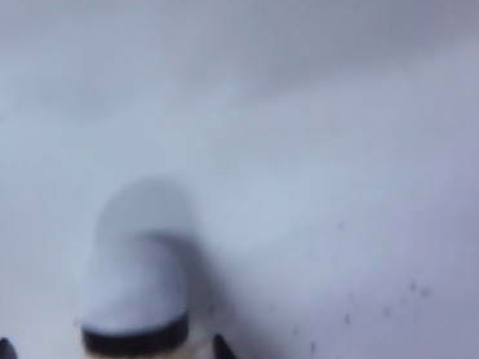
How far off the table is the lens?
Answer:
14.3 cm
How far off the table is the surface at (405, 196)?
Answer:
0.0 cm
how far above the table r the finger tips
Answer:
6.0 cm
